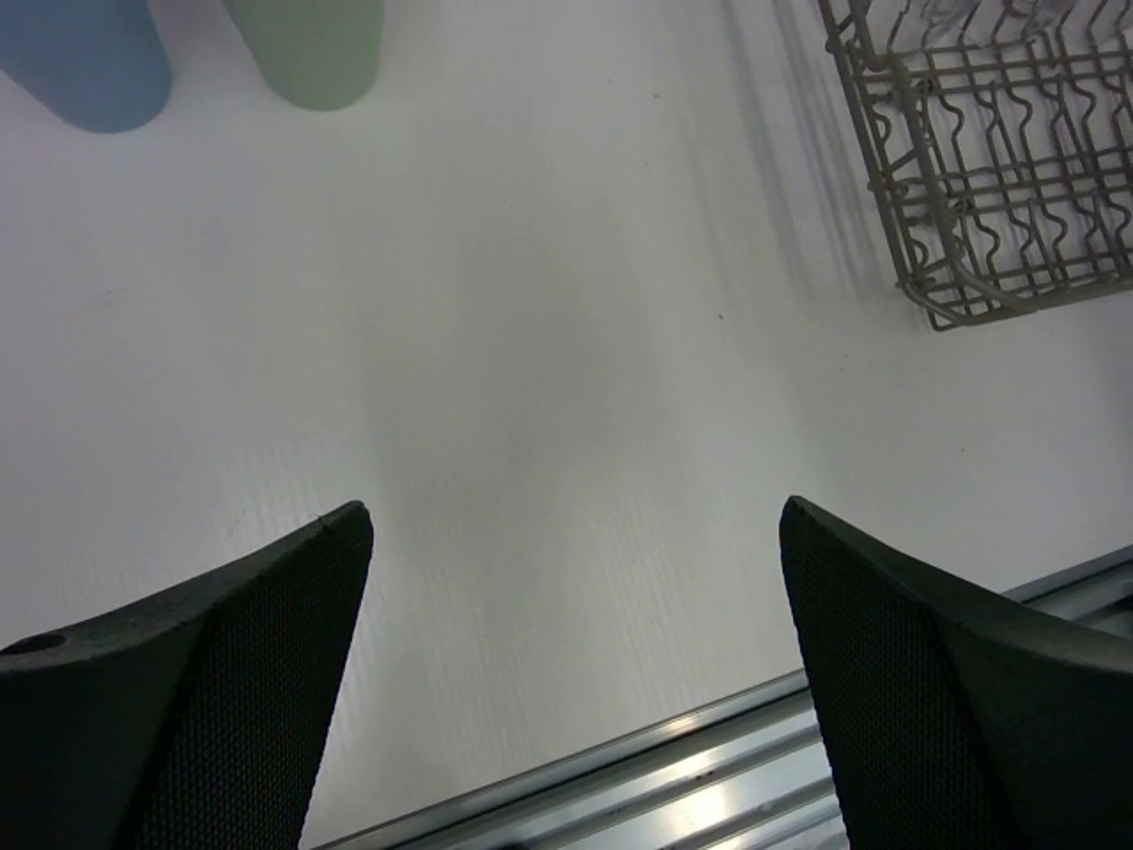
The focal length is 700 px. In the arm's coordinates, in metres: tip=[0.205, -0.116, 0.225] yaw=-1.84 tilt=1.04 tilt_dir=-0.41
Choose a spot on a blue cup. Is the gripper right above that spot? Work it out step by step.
Blue cup: at (80, 61)
Where the gripper would land: (476, 522)
Offset right in the image ≈ -0.172 m
Offset up in the image ≈ 0.186 m
Image right, in the arm's axes = (cos(yaw), sin(yaw)) = (cos(-1.84), sin(-1.84)) = (-0.266, -0.964)
Image up, in the arm's axes = (-sin(yaw), cos(yaw)) = (0.964, -0.266)
Move = offset right × image right + offset up × image up = -0.172 × (-0.266, -0.964) + 0.186 × (0.964, -0.266) = (0.225, 0.116) m
Target = tip + move = (0.205, -0.116) + (0.225, 0.116) = (0.430, 0.000) m
Distance to move = √(0.225² + 0.116²) = 0.253 m
Lined up (within 0.02 m)? 0.253 ≥ 0.02, so no
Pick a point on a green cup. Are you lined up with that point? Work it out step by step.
Green cup: at (310, 43)
Where the gripper would land: (476, 522)
Offset right in the image ≈ -0.084 m
Offset up in the image ≈ 0.207 m
Image right, in the arm's axes = (cos(yaw), sin(yaw)) = (cos(-1.84), sin(-1.84)) = (-0.266, -0.964)
Image up, in the arm's axes = (-sin(yaw), cos(yaw)) = (0.964, -0.266)
Move = offset right × image right + offset up × image up = -0.084 × (-0.266, -0.964) + 0.207 × (0.964, -0.266) = (0.222, 0.026) m
Target = tip + move = (0.205, -0.116) + (0.222, 0.026) = (0.427, -0.090) m
Distance to move = √(0.222² + 0.026²) = 0.224 m
Lined up (within 0.02 m)? 0.224 ≥ 0.02, so no
